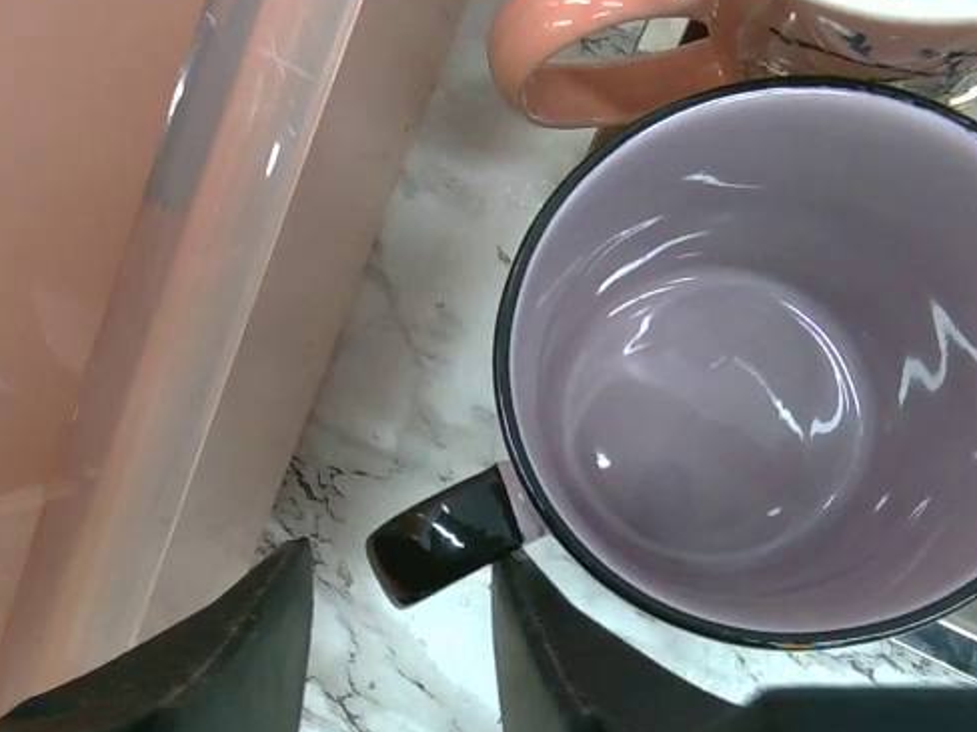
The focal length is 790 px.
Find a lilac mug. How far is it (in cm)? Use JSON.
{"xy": [783, 341], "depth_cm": 17.4}
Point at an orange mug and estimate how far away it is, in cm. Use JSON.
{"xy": [957, 41], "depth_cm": 10.3}
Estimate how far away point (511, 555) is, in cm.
13.7
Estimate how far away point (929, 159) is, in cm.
11.9
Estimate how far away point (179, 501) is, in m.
0.132
